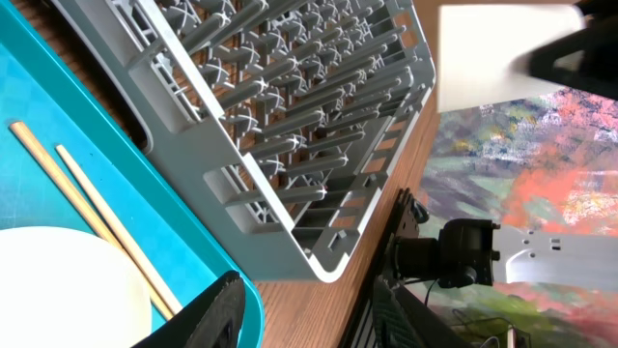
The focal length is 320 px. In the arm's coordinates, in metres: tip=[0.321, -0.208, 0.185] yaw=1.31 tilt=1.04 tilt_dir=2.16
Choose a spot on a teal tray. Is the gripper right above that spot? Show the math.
Teal tray: pixel (45, 98)
Where the gripper would land: (127, 268)
Offset right in the image ≈ -0.051 m
Offset up in the image ≈ 0.110 m
Image right, in the arm's axes = (cos(yaw), sin(yaw)) = (cos(1.31), sin(1.31)) = (0.258, 0.966)
Image up, in the arm's axes = (-sin(yaw), cos(yaw)) = (-0.966, 0.258)
Move = offset right * image right + offset up * image up = -0.051 * (0.258, 0.966) + 0.110 * (-0.966, 0.258) = (-0.119, -0.021) m
Goal = tip + move = (0.321, -0.208) + (-0.119, -0.021) = (0.202, -0.229) m
Distance to move = sqrt((-0.119)^2 + (-0.021)^2) = 0.121 m
Lined up (within 0.02 m)? 0.121 >= 0.02, so no
